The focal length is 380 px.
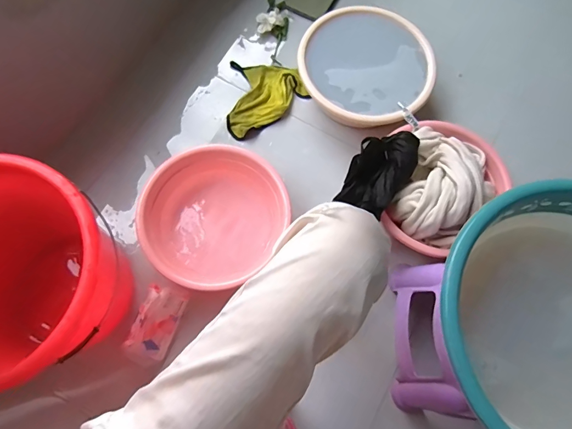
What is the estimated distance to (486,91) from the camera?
1.726 metres

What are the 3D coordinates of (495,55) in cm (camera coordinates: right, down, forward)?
(92.4, -70.2, 167.1)

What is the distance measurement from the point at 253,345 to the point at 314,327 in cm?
6.1

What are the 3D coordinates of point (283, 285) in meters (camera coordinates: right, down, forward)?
(-0.002, 0.070, 0.370)

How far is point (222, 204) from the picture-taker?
86.0 centimetres

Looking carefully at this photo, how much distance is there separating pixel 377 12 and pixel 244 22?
54.3cm

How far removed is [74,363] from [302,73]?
126.0 cm

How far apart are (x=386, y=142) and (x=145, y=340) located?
0.641m

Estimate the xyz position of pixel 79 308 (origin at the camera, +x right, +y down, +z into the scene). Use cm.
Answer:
(-28.9, 13.2, 52.8)

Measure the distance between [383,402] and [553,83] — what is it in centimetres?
158.2

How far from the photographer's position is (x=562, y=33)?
5.123 feet

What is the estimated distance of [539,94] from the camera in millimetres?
1658

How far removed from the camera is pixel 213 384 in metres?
0.365

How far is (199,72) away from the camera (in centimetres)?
143.1

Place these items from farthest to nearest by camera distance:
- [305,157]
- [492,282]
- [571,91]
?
[571,91]
[305,157]
[492,282]

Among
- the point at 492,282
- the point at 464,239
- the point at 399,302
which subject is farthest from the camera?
the point at 399,302

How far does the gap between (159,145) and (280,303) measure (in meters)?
1.242

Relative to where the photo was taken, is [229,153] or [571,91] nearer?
[229,153]

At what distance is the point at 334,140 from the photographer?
3.152ft

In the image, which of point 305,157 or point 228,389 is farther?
point 305,157

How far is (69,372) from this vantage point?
1.344m

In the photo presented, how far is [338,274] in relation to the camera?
1.209 ft

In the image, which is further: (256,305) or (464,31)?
(464,31)
